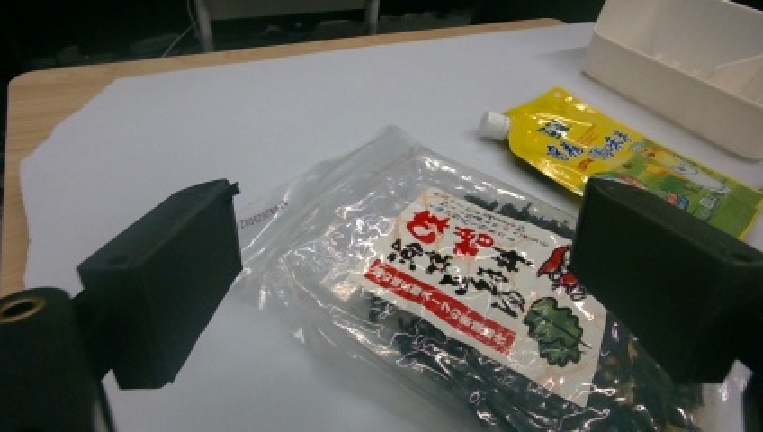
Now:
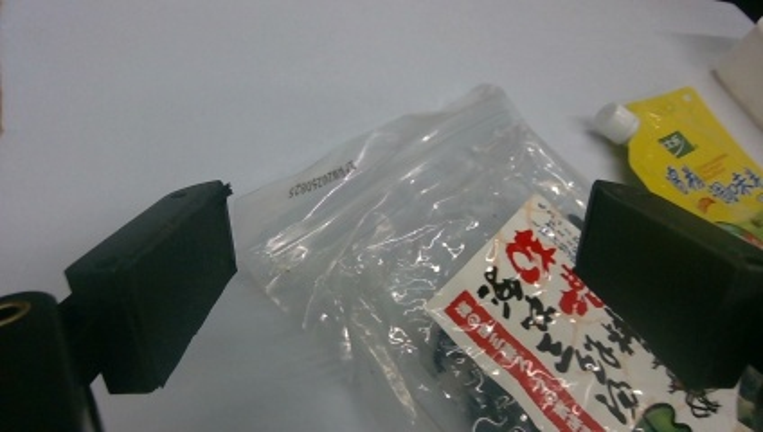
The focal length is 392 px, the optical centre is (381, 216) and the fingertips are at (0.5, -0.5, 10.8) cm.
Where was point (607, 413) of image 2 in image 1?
[501, 313]
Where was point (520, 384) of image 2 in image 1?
[429, 309]
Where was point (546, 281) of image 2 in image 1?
[442, 239]
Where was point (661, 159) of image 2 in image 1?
[541, 142]
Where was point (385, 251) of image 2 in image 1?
[311, 250]
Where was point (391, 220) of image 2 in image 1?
[314, 230]
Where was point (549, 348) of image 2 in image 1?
[449, 281]
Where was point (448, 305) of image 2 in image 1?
[366, 271]
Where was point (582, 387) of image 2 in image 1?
[480, 302]
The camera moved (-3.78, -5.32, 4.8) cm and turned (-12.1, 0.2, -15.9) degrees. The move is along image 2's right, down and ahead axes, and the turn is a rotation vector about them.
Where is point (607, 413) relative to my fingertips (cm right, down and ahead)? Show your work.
In image 1: (501, 313)
Lens distortion: small
With the camera's turn undone = (501, 313) rotated by (12.1, -0.2, 15.9) degrees = (476, 257)
Parallax in y = 257 - 413 = -156 px
Pixels from centre = 257 - 216 = 41 px
Depth = (focal length * move down - pixels from centre * move ahead) / parallax = (392 * (-5.32) - 41 * 4.8) / (-156) = (-2085.44 - 196.8) / (-156) = -2282.24 / (-156) = 14.6 cm
Right of the camera: about 8.5 cm
Down from the camera: about 7.4 cm
Offset = (right, down, depth) - fingertips = (8.5, 7.4, 14.6) - (0.5, -0.5, 10.8) = (8.0, 7.9, 3.8) cm
Would closing now pinch that exact spot? no
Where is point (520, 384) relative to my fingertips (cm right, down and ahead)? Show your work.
In image 1: (429, 309)
Lens distortion: small
With the camera's turn undone = (429, 309) rotated by (12.1, -0.2, 15.9) degrees = (411, 235)
Parallax in y = 235 - 384 = -149 px
Pixels from centre = 235 - 216 = 19 px
Depth = (focal length * move down - pixels from centre * move ahead) / parallax = (392 * (-5.32) - 19 * 4.8) / (-149) = (-2085.44 - 91.2) / (-149) = -2176.64 / (-149) = 14.6 cm
Right of the camera = (x - centre x) * depth / focal length = (520 - 381) * 14.6 / 392 = 5.2 cm
Down from the camera = (y - centre y) * depth / focal length = (384 - 216) * 14.6 / 392 = 6.3 cm
Offset = (right, down, depth) - fingertips = (5.2, 6.3, 14.6) - (0.5, -0.5, 10.8) = (4.7, 6.8, 3.8) cm
Would closing now pinch that exact spot? no
